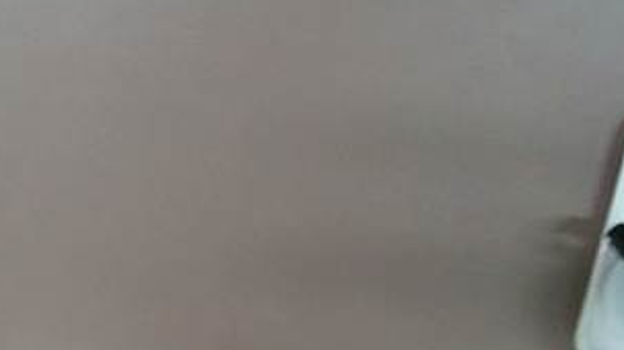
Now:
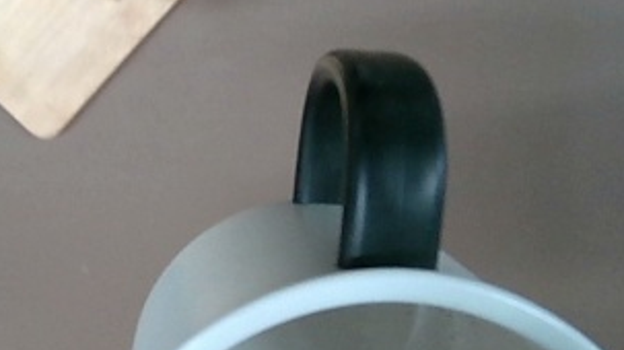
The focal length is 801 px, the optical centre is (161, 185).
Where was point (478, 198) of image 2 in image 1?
[186, 57]
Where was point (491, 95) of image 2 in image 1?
out of view
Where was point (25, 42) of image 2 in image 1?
out of view
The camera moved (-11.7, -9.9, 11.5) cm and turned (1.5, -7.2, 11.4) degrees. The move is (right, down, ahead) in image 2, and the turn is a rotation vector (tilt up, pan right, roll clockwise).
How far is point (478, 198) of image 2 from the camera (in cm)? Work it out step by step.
In image 1: (186, 57)
Lens distortion: small
Without the rotation = (186, 57) rotated by (-1.5, 7.2, -11.4) degrees = (263, 65)
Parallax in x = 263 - 478 = -215 px
Pixels from centre = 263 - 161 = 102 px
Depth = (focal length · move right - pixels from centre · move ahead) / parallax = (801 · (-11.7) - 102 · 11.5) / (-215) = (-9371.7 - 1173) / (-215) = -10544.7 / (-215) = 49.0 cm
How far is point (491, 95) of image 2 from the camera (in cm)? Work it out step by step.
In image 1: out of view, so can't triangulate
Depth by eye ≈ 47.2 cm
